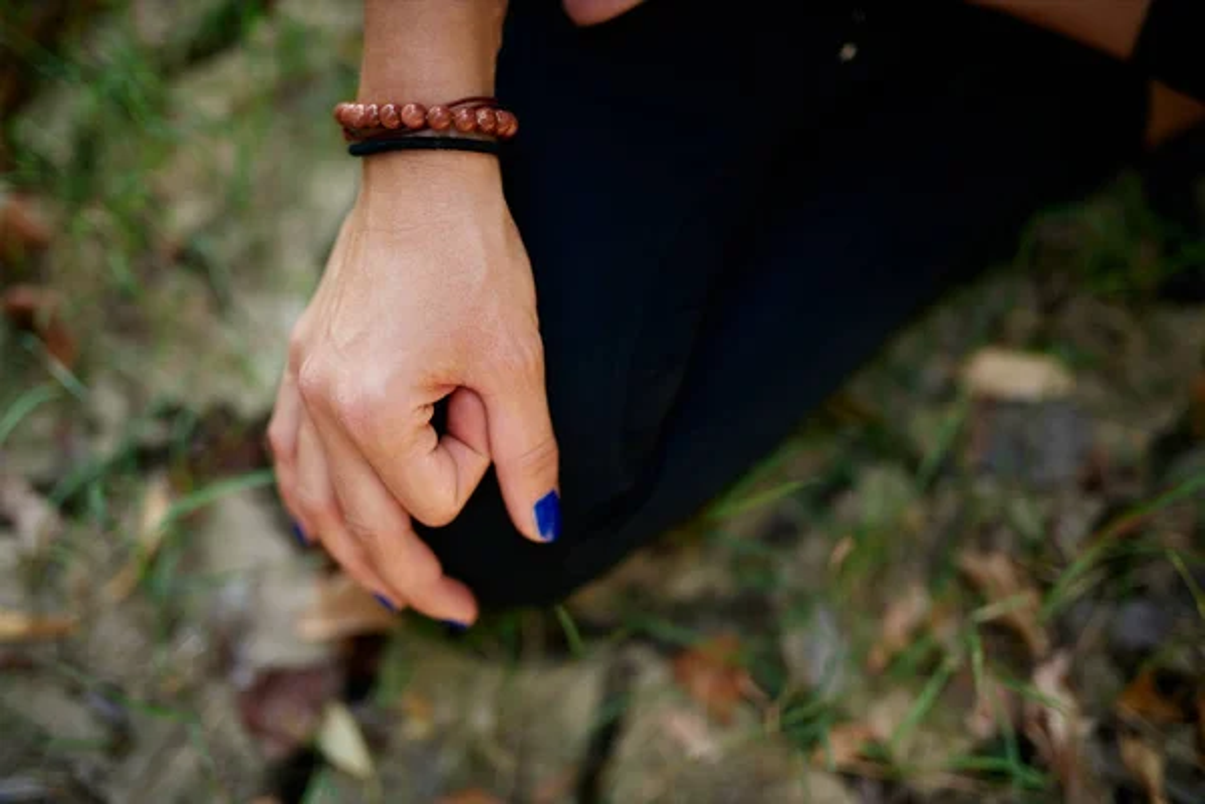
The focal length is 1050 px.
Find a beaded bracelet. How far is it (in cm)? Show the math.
Position in the image: (426, 119)
Opposite edges: (336, 119), (517, 119)
Span in pixels = 517 − 336 = 181 px
True span ≈ 6.5 cm
Distance from the camera = focal length × true span / span in pixels = 1050 × 6.5 / 181 = 37.7 cm
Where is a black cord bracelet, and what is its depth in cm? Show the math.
Position in the image: (422, 145)
Opposite edges: (348, 145), (497, 143)
Span in pixels = √((497 − 348)² + (145 − 143)²) = 149 px
True span ≈ 5.4 cm
Distance from the camera = focal length × true span / span in pixels = 1050 × 5.4 / 149 = 38.1 cm
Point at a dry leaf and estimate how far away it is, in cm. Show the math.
Position in the image: (143, 539)
Opposite edges: (119, 599), (165, 475)
Span in pixels = √((165 − 119)² + (599 − 475)²) = 132 px
True span ≈ 6.4 cm
Distance from the camera = focal length × true span / span in pixels = 1050 × 6.4 / 132 = 50.9 cm
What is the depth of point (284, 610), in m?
0.49
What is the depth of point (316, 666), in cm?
47.9
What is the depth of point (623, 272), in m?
0.41
